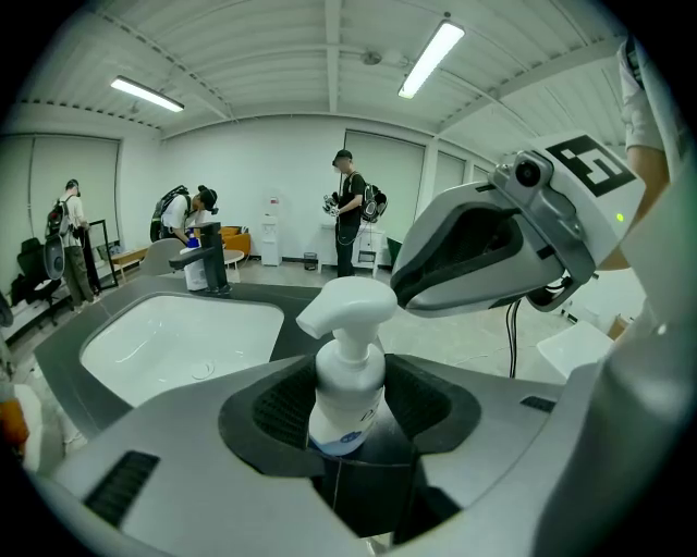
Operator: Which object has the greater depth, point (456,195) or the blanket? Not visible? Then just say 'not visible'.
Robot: not visible
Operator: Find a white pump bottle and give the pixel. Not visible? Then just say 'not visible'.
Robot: (345,382)
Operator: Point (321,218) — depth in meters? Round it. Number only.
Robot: 2.9
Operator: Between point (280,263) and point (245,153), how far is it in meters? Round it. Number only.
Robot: 2.2
